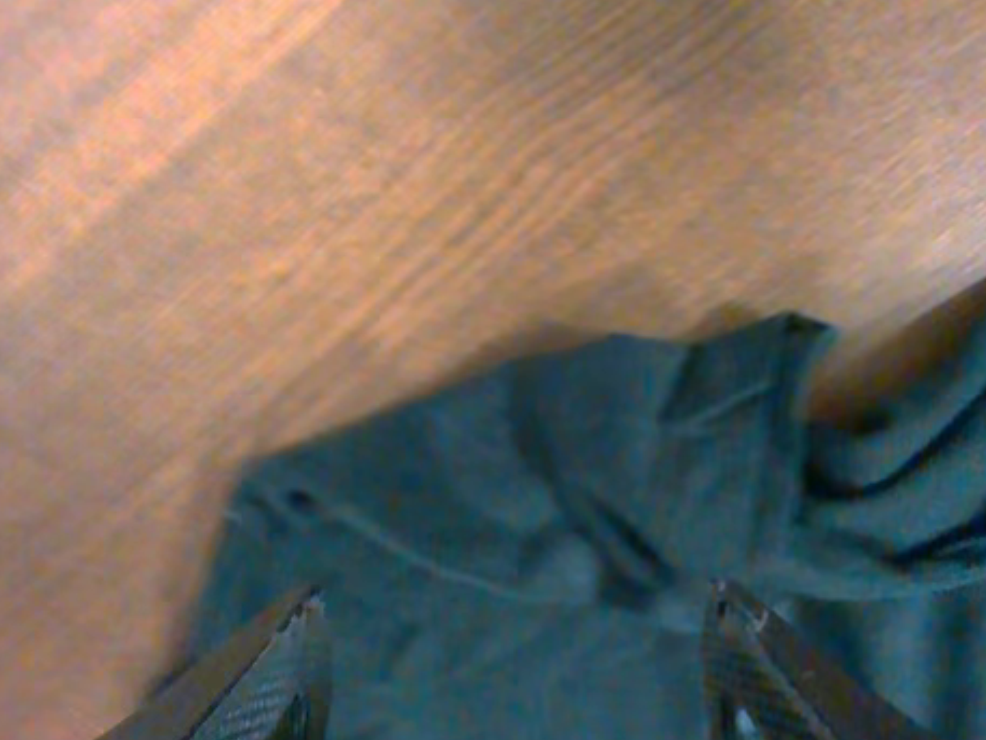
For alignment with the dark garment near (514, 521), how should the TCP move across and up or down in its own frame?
1 millimetre to the left, 60 millimetres down.
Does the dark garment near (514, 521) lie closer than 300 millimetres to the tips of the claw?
Yes.
